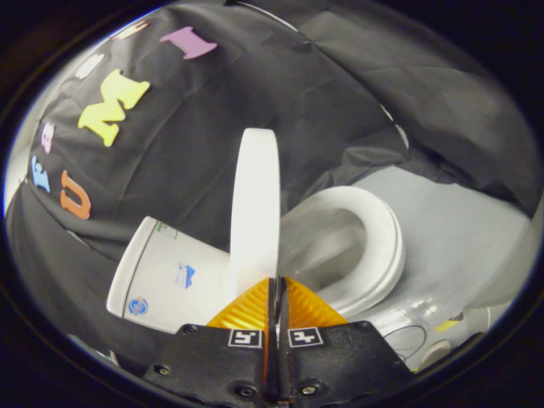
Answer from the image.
The black cloth wall near (204,136): less than 60 inches from camera? Answer: yes
the bowl near (325,253) vs the toilet seat near (387,249), which is further away Answer: the bowl
Taking the spot at (187,191) as the reference, how far behind it is the spot at (315,185) in depth? Answer: 7 inches
what depth is the cistern near (169,278) at Answer: 15 inches
For this image, is the camera closer to the spot at (315,253) or not, when compared with the spot at (309,152)? Answer: yes
camera distance: the spot at (254,76) less than the spot at (374,289)? Answer: no
Work out how far the spot at (191,264) is from the camera's viewpoint. Answer: 18 inches
